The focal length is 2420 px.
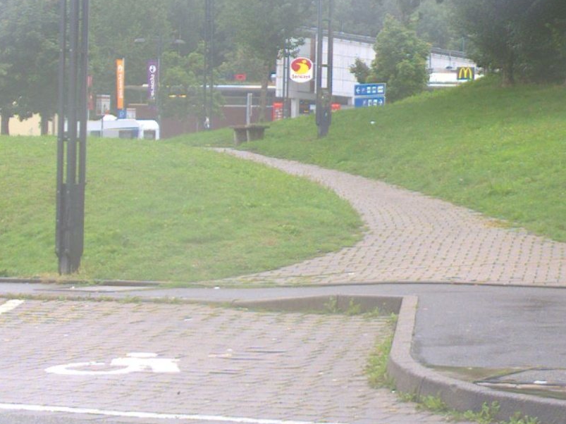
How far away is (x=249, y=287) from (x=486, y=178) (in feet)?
37.7

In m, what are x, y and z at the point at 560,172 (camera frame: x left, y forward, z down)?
(-3.59, 31.33, -0.50)

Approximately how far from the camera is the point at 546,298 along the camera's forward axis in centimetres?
1898

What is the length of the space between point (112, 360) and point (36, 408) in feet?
7.97

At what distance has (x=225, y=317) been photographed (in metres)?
19.2

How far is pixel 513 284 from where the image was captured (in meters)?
20.4

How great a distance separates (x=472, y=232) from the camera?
25.7 metres

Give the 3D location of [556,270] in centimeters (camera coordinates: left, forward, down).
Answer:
(-247, 2180, 52)

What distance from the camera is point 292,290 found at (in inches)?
825

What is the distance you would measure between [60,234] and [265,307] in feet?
22.8

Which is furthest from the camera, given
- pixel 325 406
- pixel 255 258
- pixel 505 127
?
pixel 505 127

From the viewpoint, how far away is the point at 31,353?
1675cm

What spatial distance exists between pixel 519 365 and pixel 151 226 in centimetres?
1191

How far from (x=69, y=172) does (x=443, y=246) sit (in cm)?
613

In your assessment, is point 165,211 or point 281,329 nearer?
point 281,329

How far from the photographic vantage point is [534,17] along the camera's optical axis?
176 ft

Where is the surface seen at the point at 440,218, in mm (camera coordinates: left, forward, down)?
(-1804, 27726, 74)

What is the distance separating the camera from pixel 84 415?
1335 cm

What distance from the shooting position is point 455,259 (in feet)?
75.9

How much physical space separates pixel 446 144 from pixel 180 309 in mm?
19715

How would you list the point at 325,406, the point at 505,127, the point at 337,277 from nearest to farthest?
the point at 325,406 → the point at 337,277 → the point at 505,127

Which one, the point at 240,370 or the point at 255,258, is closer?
the point at 240,370

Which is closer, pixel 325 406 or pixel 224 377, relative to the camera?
pixel 325 406
